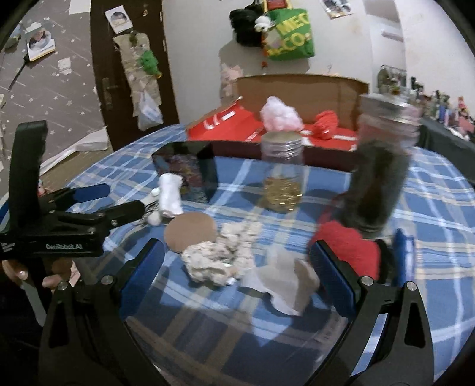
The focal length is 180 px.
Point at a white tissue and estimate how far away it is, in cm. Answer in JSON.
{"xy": [170, 183], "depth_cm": 19.7}
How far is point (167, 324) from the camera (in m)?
0.10
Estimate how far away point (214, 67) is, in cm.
130.9
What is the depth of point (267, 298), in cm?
11.6
